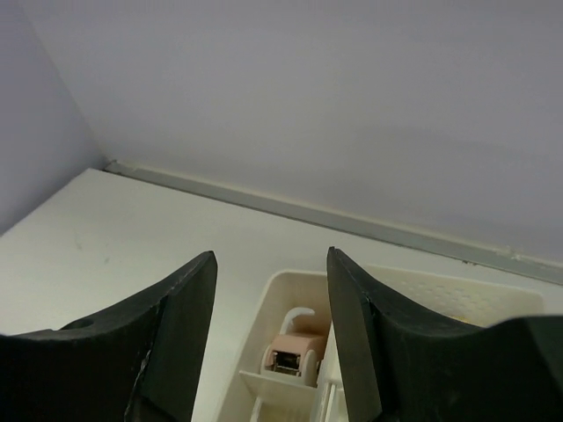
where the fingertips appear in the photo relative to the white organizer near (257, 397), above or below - above
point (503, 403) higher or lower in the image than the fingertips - lower
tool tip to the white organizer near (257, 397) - 9 centimeters
